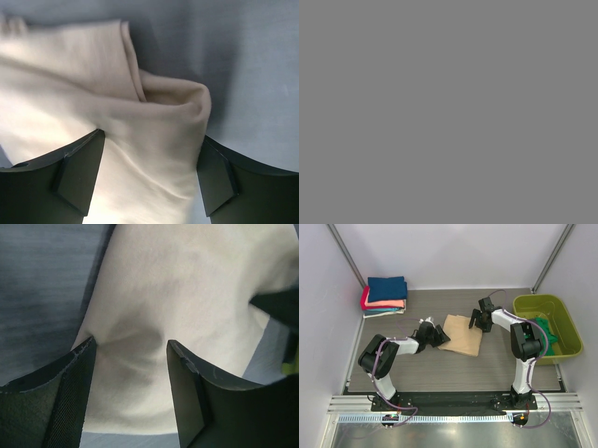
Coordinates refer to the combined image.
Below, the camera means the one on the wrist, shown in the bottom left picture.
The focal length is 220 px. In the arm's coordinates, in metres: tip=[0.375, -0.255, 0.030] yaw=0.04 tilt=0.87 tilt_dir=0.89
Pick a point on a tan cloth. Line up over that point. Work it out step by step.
Tan cloth: at (180, 294)
Going straight down, the gripper lands at: (127, 341)
Error right in the image ≈ 0.049 m
Error up in the image ≈ 0.029 m
Image right, in the arm's axes = (cos(yaw), sin(yaw)) = (cos(0.04), sin(0.04)) = (0.999, 0.040)
Image up, in the arm's axes = (-sin(yaw), cos(yaw)) = (-0.040, 0.999)
Move = error right * image right + error up * image up = 0.049 * (0.999, 0.040) + 0.029 * (-0.040, 0.999) = (0.048, 0.031) m
Goal = tip + move = (0.375, -0.255) + (0.048, 0.031) = (0.423, -0.224) m
Length of the move = sqrt(0.048^2 + 0.031^2) = 0.057 m
Lined up already (within 0.02 m)? 0.057 >= 0.02, so no
